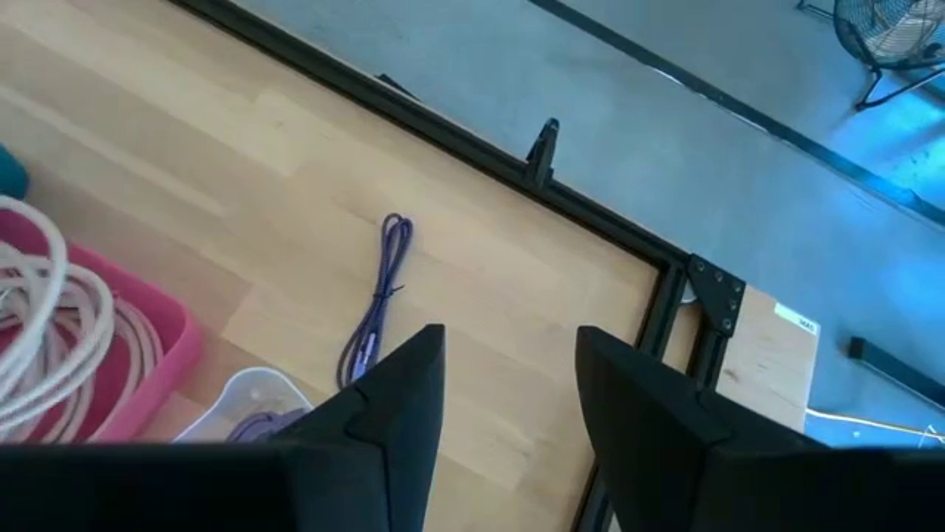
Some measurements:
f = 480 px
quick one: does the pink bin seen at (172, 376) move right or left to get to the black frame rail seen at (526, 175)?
right

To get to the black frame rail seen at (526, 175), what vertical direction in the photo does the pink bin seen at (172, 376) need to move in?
up

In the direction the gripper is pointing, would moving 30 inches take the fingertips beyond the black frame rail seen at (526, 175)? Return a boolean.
true

